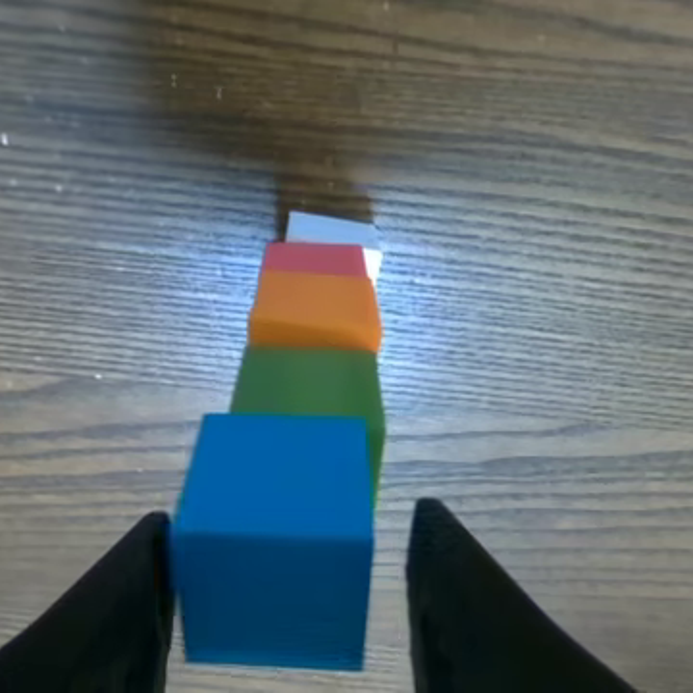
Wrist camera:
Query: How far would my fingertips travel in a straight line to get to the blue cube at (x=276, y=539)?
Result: 2.1 centimeters
